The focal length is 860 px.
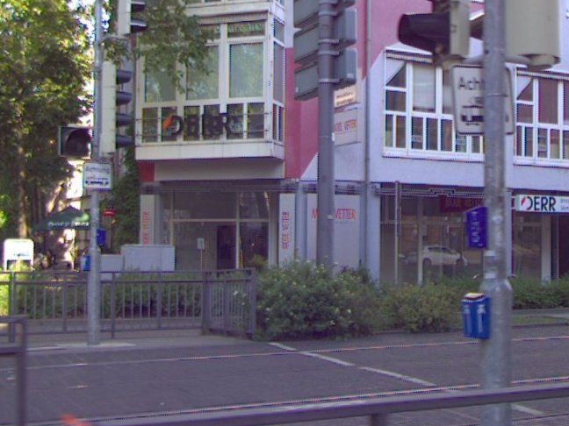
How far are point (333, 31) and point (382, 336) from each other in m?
4.42

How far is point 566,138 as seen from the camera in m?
25.3

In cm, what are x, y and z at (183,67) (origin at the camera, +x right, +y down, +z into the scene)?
(-245, -343, 2135)

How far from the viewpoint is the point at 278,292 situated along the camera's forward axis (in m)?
12.0

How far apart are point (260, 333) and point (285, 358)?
2.18 metres

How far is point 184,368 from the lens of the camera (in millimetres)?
8954

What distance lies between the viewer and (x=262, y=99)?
20.5m

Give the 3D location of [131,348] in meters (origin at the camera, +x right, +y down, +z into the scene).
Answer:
(-1.82, 1.57, 10.41)

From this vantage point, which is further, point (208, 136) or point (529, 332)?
point (208, 136)

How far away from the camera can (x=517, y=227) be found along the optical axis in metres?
29.1

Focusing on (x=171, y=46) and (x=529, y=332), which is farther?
(x=171, y=46)

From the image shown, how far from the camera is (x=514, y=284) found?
2168 centimetres

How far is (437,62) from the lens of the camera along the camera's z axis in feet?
13.7

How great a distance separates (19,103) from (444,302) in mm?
28318

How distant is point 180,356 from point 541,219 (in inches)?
840

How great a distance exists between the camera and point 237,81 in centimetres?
2088

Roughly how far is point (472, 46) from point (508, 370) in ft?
53.9

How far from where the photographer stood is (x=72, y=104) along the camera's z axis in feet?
121

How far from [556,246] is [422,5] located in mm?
30984

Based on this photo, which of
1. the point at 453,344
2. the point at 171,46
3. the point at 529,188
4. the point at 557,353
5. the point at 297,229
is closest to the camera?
the point at 557,353

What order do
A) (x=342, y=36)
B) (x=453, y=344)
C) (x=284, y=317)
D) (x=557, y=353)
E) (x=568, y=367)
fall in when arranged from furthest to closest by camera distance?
(x=342, y=36) → (x=284, y=317) → (x=453, y=344) → (x=557, y=353) → (x=568, y=367)

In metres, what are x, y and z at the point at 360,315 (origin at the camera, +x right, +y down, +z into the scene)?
(1.09, 1.41, 12.25)

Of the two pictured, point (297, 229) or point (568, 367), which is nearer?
point (568, 367)
